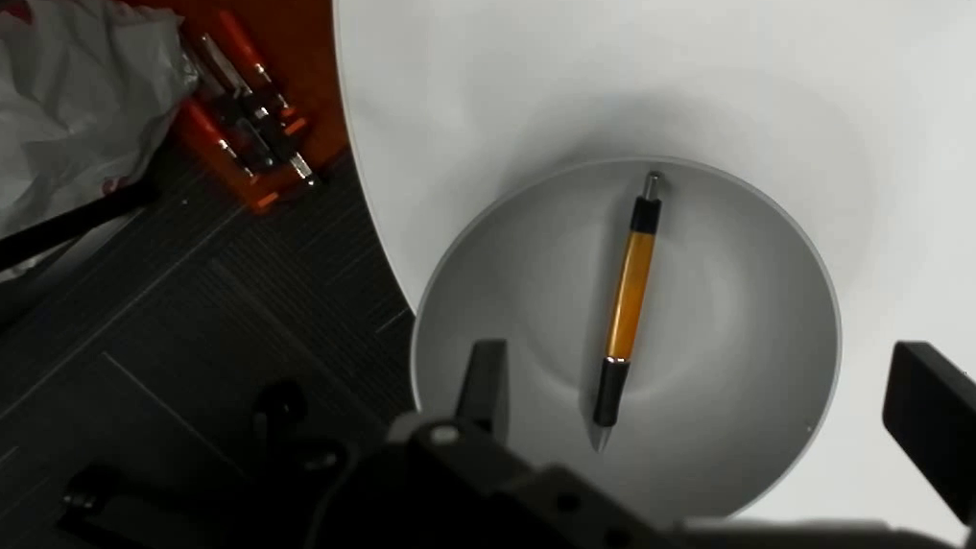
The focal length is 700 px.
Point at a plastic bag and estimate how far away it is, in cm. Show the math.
Location: (68, 113)
Edge pixels: (20, 17), (84, 203)
Span in the image = √((84 - 20)² + (203 - 17)²) = 197 px
True span ≈ 22.2 cm
Depth = focal length × true span / span in the image = 700 × 22.2 / 197 = 78.9 cm
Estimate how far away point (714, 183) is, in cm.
27.4
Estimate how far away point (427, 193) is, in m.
0.313
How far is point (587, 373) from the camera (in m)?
0.339
